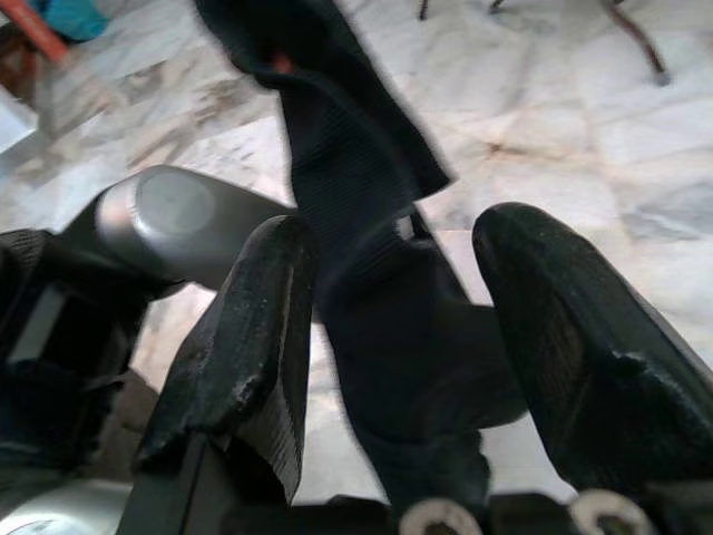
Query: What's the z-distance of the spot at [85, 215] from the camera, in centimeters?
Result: 33.3
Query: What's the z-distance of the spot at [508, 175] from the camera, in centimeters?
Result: 103.0
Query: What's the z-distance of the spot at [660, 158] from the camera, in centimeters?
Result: 93.7
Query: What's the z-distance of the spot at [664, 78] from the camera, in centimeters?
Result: 102.5
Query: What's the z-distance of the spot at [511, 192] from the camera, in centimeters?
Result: 100.5
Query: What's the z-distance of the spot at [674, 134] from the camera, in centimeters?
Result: 95.2
